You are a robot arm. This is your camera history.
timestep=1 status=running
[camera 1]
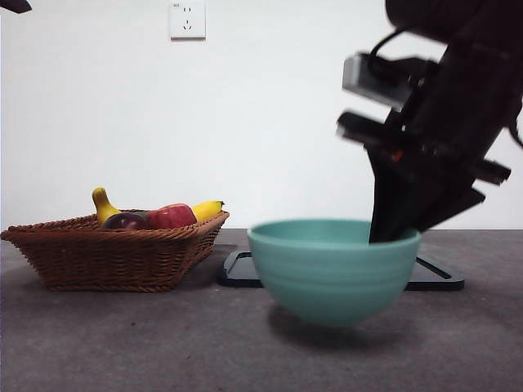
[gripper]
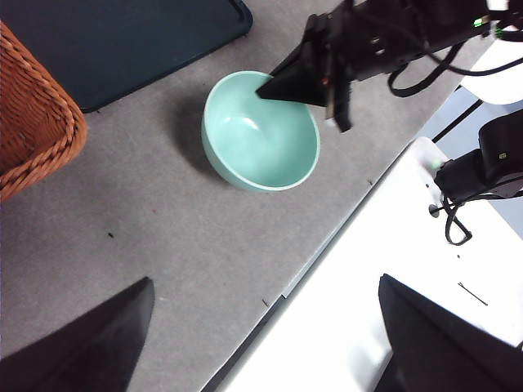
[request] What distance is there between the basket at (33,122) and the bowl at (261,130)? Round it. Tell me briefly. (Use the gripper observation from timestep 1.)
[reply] The distance is about 22 centimeters.
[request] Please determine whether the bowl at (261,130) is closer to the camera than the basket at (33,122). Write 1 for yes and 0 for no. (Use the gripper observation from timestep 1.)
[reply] 0
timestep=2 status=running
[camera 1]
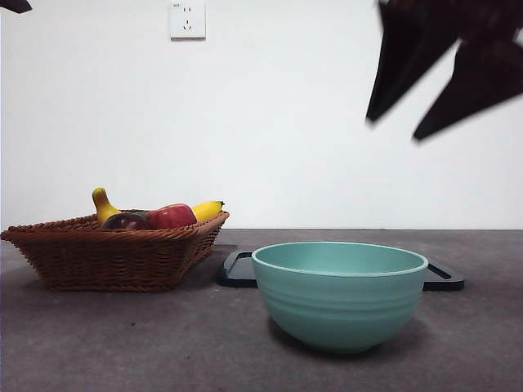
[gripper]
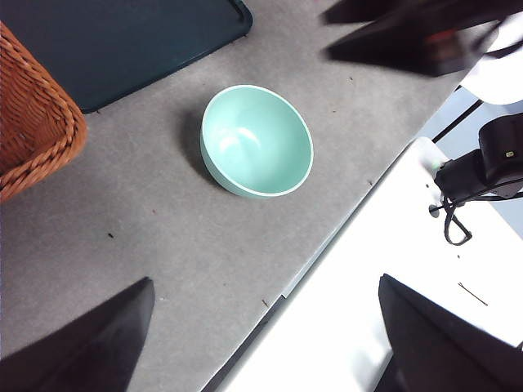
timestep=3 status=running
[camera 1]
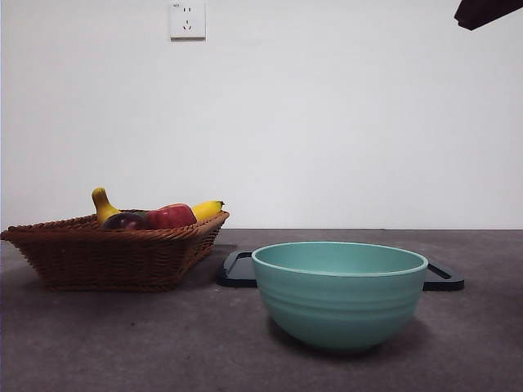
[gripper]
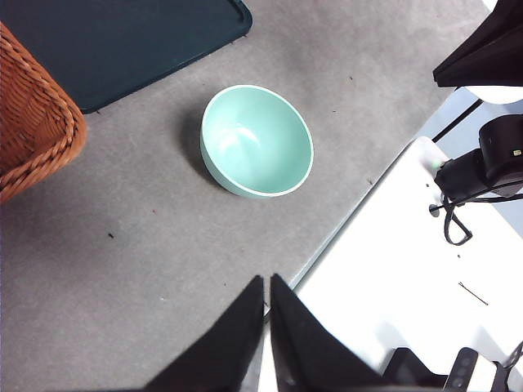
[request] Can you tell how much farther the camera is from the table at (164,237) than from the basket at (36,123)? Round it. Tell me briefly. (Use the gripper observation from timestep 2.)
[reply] by 5 centimeters
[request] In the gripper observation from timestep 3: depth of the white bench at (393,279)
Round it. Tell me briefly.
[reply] Roughly 45 centimeters.
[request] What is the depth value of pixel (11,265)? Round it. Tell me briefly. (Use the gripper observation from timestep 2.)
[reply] The camera is 29 centimeters from pixel (11,265).
